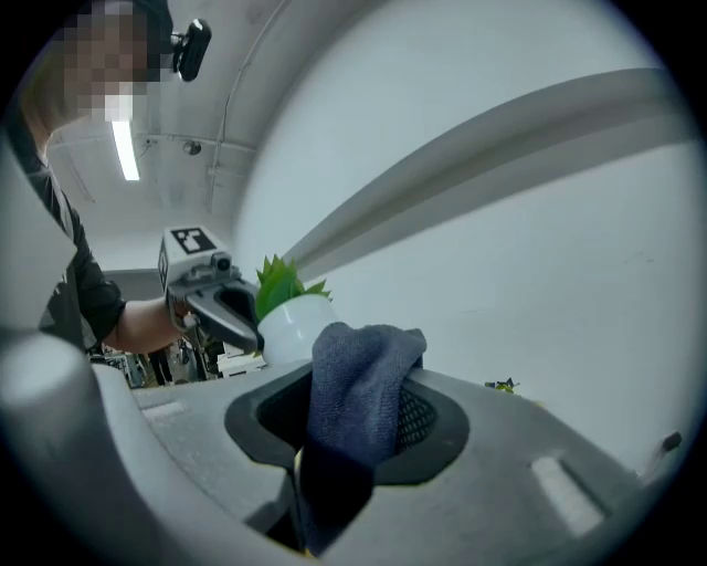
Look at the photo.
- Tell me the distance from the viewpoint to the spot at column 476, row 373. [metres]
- Maybe 0.406 metres.
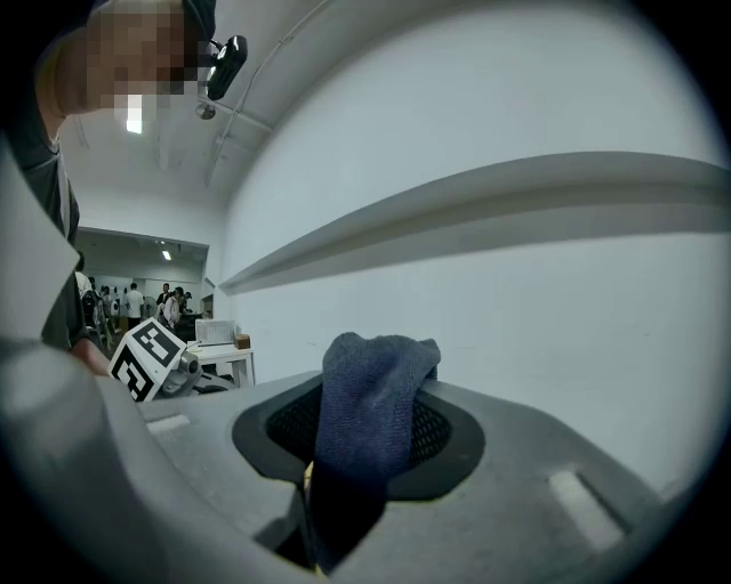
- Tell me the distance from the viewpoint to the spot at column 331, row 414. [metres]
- Maybe 0.078 metres.
